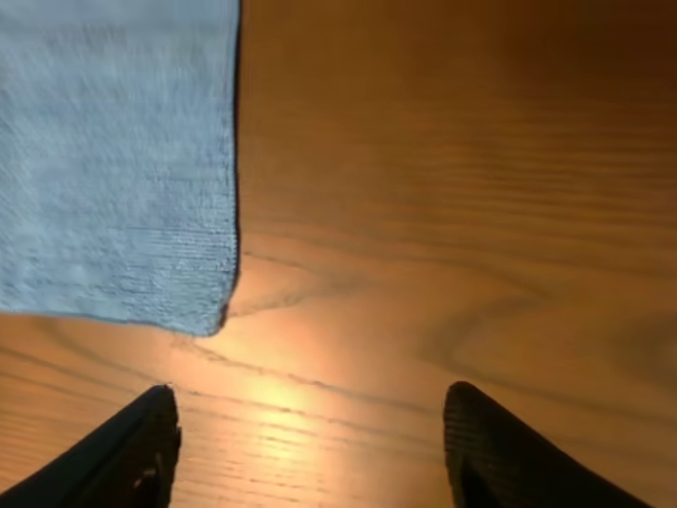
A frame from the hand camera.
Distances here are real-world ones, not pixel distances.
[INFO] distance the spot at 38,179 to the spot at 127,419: 24.4 centimeters.
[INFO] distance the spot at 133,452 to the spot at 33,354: 26.6 centimeters.
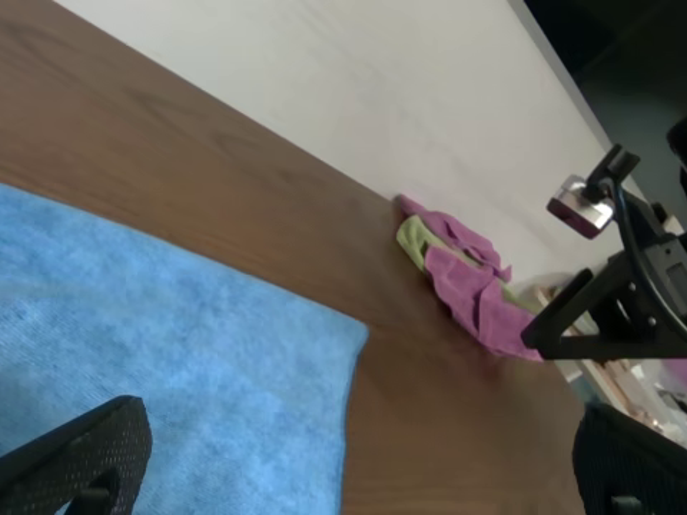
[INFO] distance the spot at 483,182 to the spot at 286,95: 47.1 centimeters.
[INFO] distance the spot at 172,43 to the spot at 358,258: 34.5 centimeters.
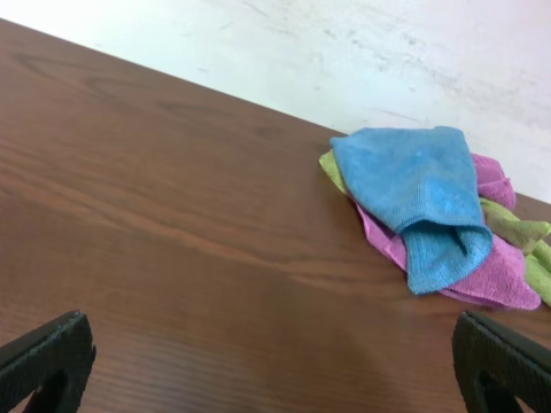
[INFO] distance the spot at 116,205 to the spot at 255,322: 16.3 centimeters.
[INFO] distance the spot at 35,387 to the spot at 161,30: 58.7 centimeters.
